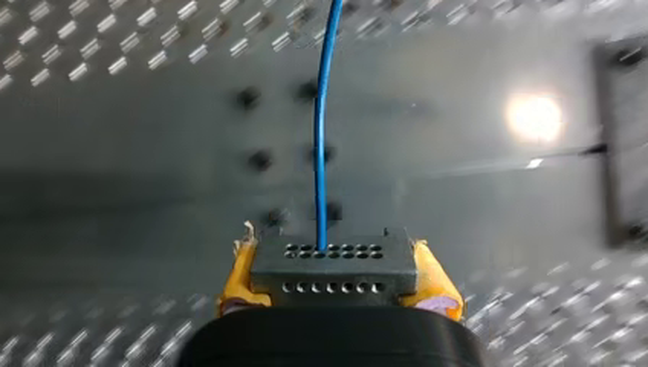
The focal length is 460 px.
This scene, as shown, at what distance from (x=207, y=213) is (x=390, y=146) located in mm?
97

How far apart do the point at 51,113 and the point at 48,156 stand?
0.021m

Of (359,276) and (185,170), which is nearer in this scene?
(359,276)

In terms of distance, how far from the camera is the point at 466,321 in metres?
0.232

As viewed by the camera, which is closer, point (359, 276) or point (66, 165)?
point (359, 276)

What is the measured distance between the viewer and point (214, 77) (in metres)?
0.218

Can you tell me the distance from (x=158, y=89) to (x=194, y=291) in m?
0.103

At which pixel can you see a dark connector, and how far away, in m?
[333,268], 0.110 m

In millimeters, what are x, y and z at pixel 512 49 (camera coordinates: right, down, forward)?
(84, -66, 207)

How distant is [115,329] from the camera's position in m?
0.248

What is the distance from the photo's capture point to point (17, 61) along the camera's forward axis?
22.3 centimetres

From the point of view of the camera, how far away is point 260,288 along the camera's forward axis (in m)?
0.111

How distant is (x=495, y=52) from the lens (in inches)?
8.18

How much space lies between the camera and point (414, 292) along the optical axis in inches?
4.38

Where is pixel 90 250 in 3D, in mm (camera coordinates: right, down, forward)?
(-122, 28, 239)

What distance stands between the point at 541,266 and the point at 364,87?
122mm

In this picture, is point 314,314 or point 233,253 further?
point 233,253

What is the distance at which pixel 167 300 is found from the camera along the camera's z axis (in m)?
0.242
